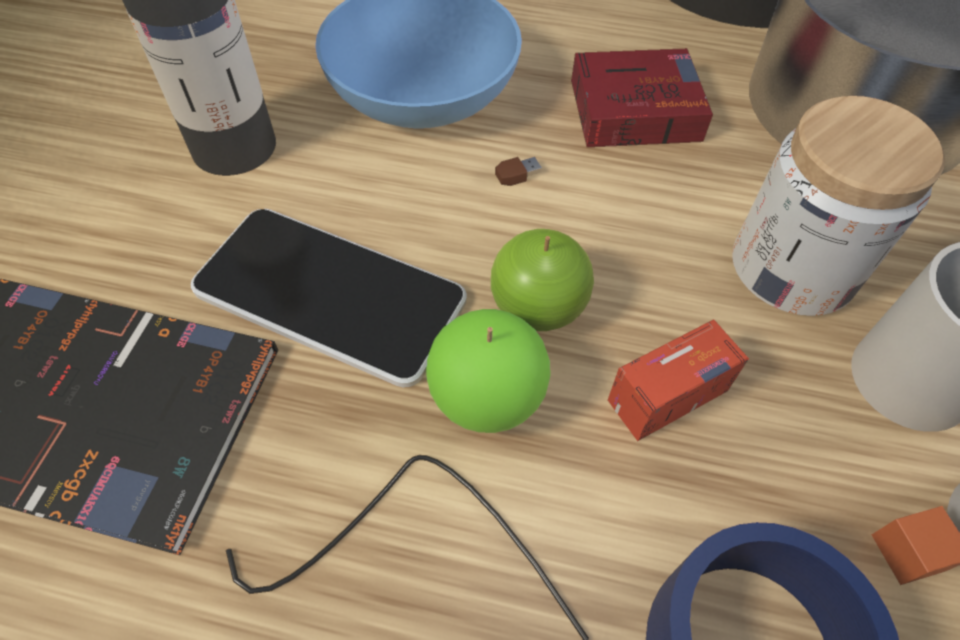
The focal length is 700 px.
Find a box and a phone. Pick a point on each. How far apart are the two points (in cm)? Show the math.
Box: pixel (675, 379), depth ≈ 36.0 cm
Phone: pixel (331, 295), depth ≈ 42.4 cm
Gap in the image plane ≈ 19.5 cm
Depth gap = 42.4 − 36.0 = 6.4 cm
Straight-line distance = √(gap in the image plane² + depth gap²) = √(19.5² + 6.4²) = 20.5 cm
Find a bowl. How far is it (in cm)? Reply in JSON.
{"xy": [418, 57], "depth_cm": 55.6}
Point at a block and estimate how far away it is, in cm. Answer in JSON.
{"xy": [920, 545], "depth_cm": 32.7}
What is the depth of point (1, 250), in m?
0.450
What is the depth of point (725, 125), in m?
0.523
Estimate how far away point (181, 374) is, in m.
0.389
